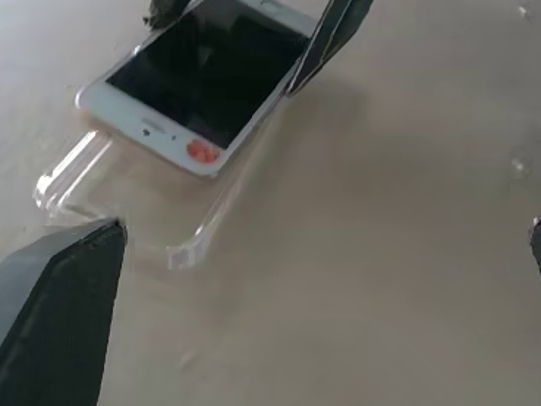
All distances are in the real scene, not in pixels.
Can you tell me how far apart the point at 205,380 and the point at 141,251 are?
0.159 ft

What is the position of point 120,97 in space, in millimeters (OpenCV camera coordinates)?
(-57, -40, 219)

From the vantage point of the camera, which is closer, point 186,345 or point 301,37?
point 186,345

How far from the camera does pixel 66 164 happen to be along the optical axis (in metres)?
0.204

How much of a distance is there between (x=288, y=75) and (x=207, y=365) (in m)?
0.131

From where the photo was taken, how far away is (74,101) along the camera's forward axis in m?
0.230

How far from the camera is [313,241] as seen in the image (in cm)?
19.4

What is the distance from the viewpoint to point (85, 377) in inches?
3.21

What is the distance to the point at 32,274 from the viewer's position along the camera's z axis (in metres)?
0.073

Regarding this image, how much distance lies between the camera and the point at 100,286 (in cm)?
8.9

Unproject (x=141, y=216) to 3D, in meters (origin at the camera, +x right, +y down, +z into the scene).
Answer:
(-0.043, 0.004, 0.193)

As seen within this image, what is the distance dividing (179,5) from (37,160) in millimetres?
95

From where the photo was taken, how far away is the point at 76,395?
0.078m

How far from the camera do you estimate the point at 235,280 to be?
0.591 feet

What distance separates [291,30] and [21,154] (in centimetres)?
12.9

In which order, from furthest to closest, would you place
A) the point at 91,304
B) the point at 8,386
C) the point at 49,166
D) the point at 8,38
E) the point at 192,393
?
the point at 8,38
the point at 49,166
the point at 192,393
the point at 91,304
the point at 8,386

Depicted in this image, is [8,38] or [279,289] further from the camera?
[8,38]

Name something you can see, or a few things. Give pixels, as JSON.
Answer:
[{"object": "clear plastic phone case", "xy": [122, 195]}]
